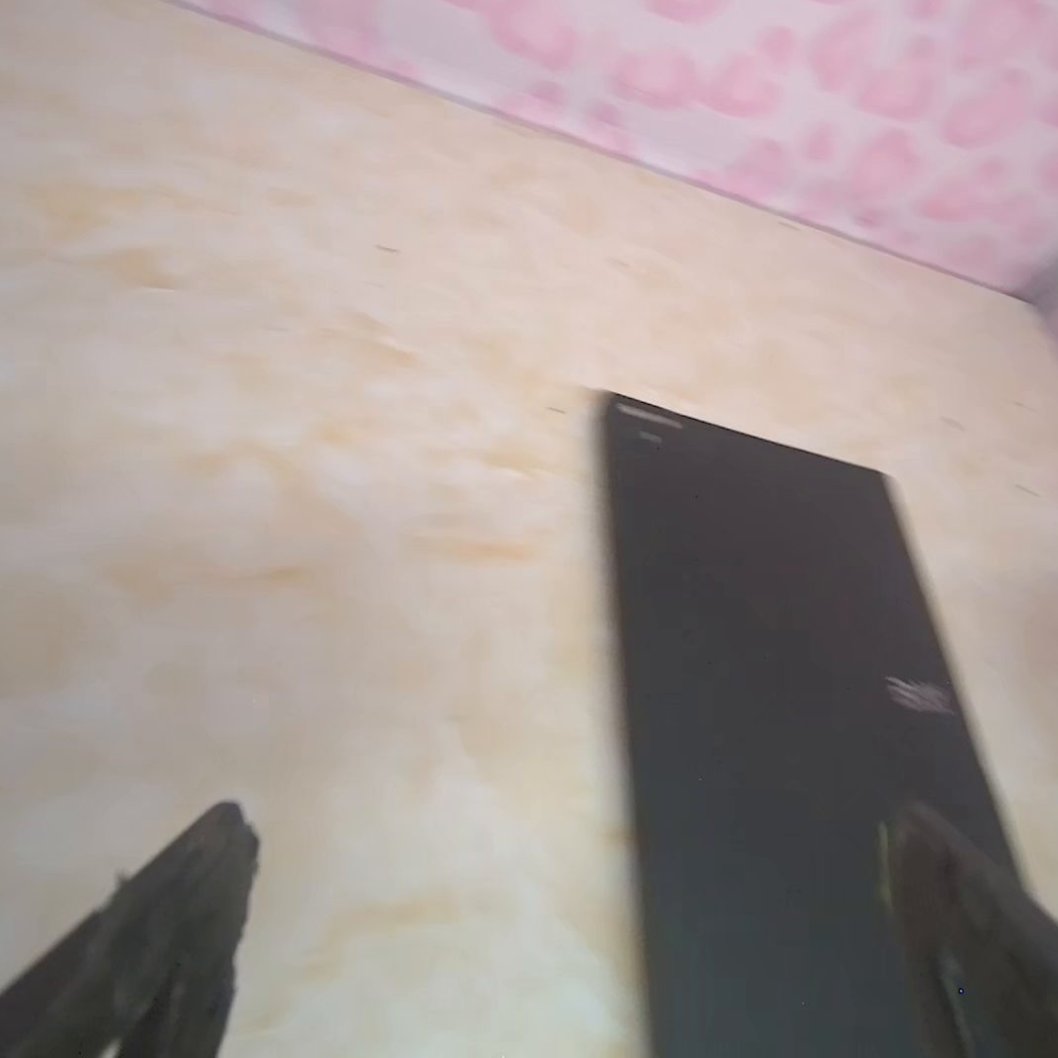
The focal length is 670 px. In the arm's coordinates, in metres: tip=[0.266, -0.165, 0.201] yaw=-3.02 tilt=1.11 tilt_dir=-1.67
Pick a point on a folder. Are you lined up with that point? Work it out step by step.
Folder: pixel (768, 639)
Where the gripper would land if it went straight down: (335, 912)
Gap right in the image ≈ 0.211 m
Gap up in the image ≈ 0.120 m
Image right, in the arm's axes = (cos(yaw), sin(yaw)) = (cos(-3.02), sin(-3.02)) = (-0.993, -0.121)
Image up, in the arm's axes = (-sin(yaw), cos(yaw)) = (0.121, -0.993)
Move = gap right × image right + gap up × image up = 0.211 × (-0.993, -0.121) + 0.120 × (0.121, -0.993) = (-0.195, -0.145) m
Goal = tip + move = (0.266, -0.165) + (-0.195, -0.145) = (0.071, -0.310) m
Distance to move = √((-0.195)² + (-0.145)²) = 0.243 m
Lined up (within 0.02 m)? 0.243 ≥ 0.02, so no
